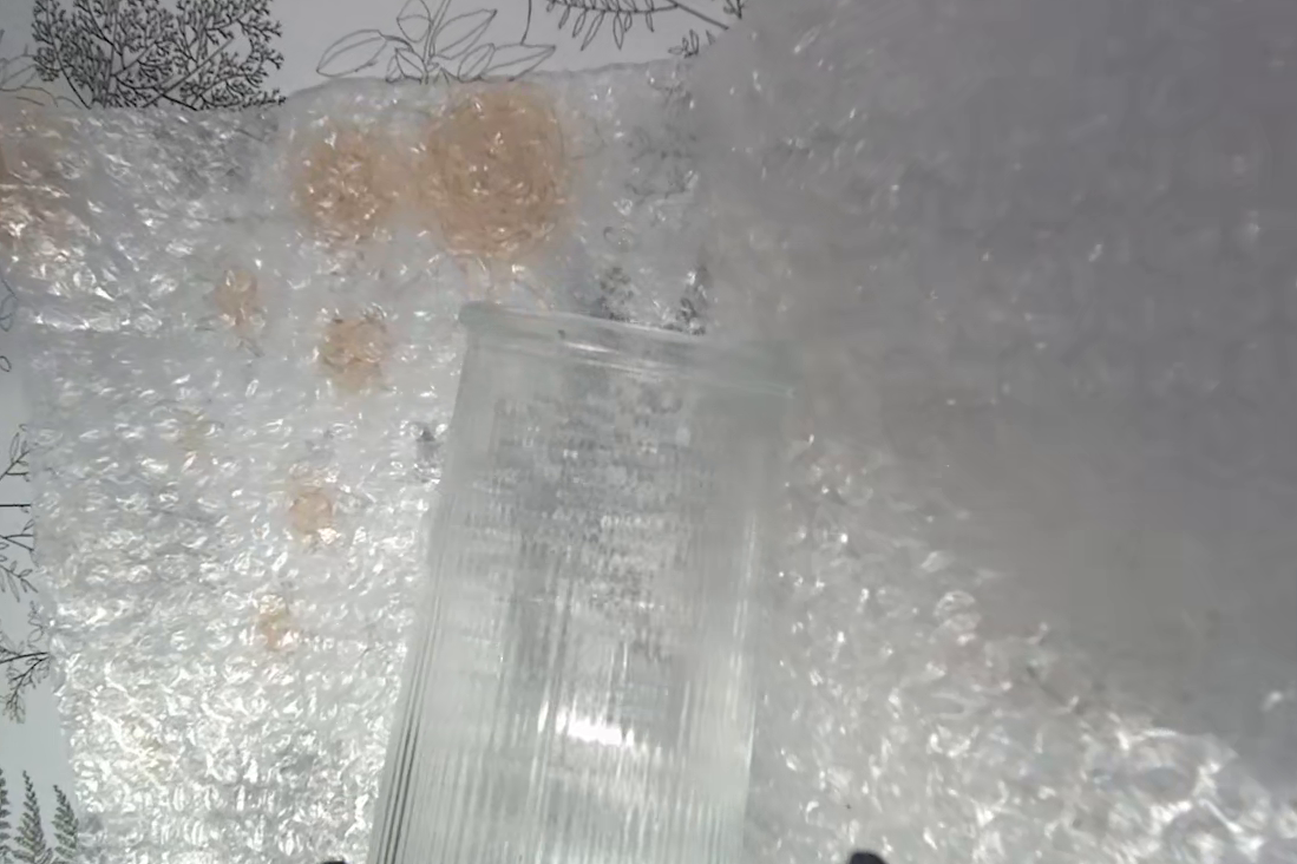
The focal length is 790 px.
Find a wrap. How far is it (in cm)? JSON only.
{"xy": [1222, 289], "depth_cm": 16.0}
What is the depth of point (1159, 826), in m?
0.17
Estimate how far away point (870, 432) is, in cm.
17.9
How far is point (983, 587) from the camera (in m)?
0.18
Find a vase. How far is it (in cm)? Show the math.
Position in the image: (570, 695)
Edge pixels: (394, 727), (750, 763)
Size in pixels = √((750 − 394)² + (763 − 727)²) = 358 px
True size ≈ 9.6 cm
Distance = focal length × true size ÷ size in pixels = 790 × 9.6 ÷ 358 = 21.2 cm
